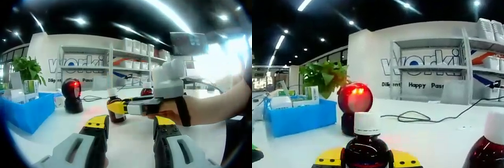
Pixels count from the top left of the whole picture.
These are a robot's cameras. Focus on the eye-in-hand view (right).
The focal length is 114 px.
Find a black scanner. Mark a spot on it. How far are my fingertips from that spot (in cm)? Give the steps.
Where the fingertips would meet: pixel (380, 141), depth ~ 12.8 cm
Black scanner: pixel (354, 101), depth ~ 27.4 cm
Ahead = object depth - fingertip depth = 27.4 - 12.8 = 14.6 cm
Right of the fingertips ~ -5.2 cm
Down from the fingertips ~ -4.1 cm
Straight-line distance = sqrt(ahead**2 + right**2 + down**2) = sqrt(14.6**2 + (-5.2)**2 + (-4.1)**2) = 16.0 cm
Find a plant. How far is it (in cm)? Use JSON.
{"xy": [324, 78], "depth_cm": 54.7}
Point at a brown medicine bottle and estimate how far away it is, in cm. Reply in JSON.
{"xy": [366, 165], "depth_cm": 8.5}
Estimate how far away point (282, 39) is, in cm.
272.9
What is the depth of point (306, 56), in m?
5.179
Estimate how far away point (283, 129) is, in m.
0.225
